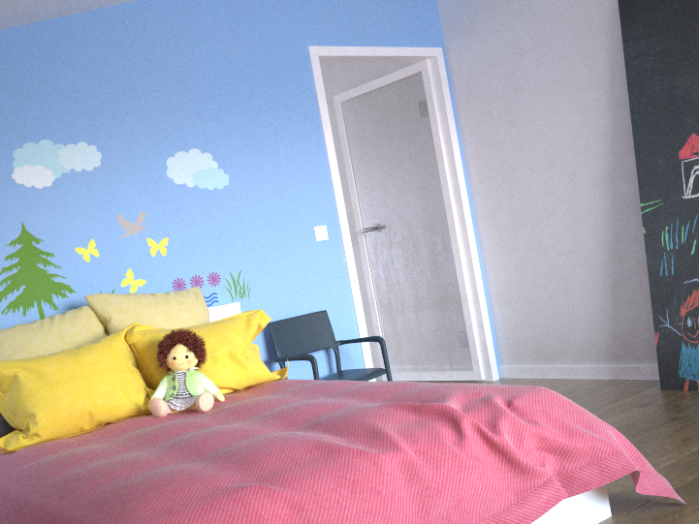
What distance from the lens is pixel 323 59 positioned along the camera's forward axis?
4.94 metres

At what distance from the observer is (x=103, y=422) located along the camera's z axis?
3.20 meters

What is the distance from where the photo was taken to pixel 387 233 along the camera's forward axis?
5921mm

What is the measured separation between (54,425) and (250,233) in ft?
5.44

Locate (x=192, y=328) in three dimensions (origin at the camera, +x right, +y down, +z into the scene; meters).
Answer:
(-0.65, 0.28, 3.55)

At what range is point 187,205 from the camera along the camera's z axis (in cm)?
426

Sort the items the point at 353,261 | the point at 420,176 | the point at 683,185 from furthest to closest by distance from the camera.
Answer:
1. the point at 420,176
2. the point at 353,261
3. the point at 683,185

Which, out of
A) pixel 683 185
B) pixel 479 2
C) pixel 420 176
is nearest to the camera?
pixel 683 185

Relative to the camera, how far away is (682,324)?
4.20 m

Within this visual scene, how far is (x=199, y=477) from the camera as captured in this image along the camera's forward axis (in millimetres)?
2145

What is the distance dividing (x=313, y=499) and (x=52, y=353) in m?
1.78

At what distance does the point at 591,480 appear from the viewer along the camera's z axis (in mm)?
2414

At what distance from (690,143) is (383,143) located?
2.23 metres

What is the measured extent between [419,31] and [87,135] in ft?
7.49

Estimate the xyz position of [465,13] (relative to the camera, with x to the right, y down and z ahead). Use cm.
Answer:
(71, -152, 527)

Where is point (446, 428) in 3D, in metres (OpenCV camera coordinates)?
(0.27, 0.47, 2.39)

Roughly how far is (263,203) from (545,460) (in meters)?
2.49

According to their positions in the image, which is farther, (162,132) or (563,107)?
(563,107)

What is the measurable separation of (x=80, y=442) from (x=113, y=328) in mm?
753

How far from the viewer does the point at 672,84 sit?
165 inches

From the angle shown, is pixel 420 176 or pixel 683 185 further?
pixel 420 176

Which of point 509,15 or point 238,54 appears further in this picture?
point 509,15

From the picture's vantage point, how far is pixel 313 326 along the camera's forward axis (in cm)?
457
